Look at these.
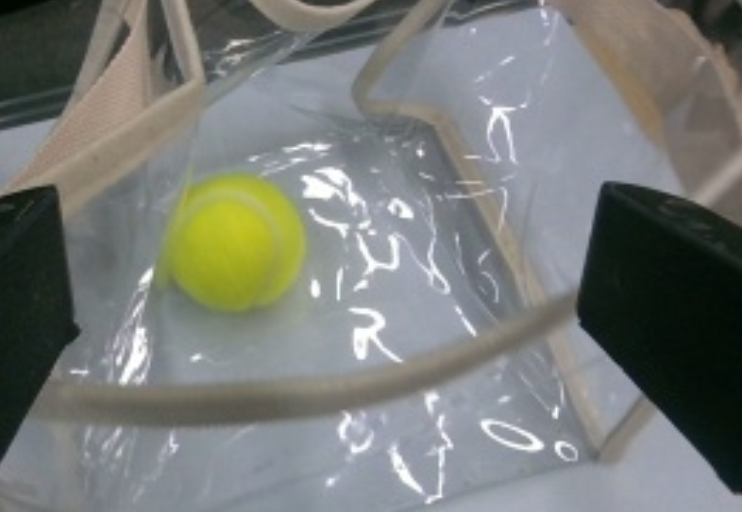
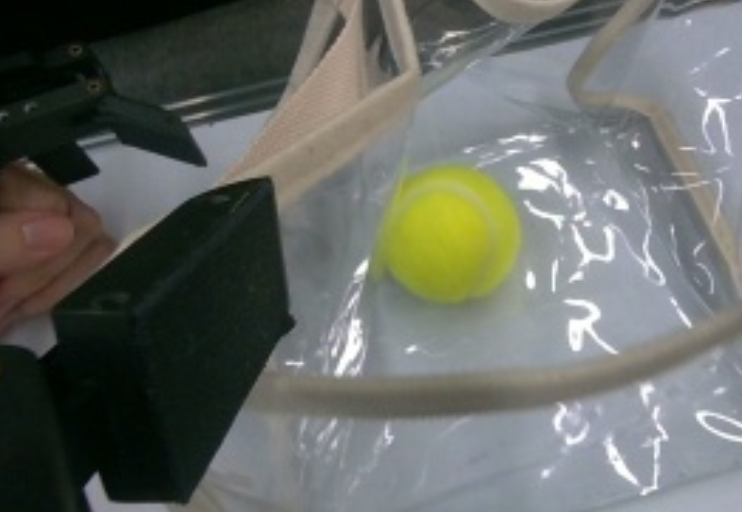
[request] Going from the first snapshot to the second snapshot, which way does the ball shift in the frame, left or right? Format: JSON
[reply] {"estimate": "right"}
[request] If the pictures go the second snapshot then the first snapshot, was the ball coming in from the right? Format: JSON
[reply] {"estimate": "yes"}
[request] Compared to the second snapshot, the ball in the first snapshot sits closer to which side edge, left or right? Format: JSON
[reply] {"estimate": "left"}
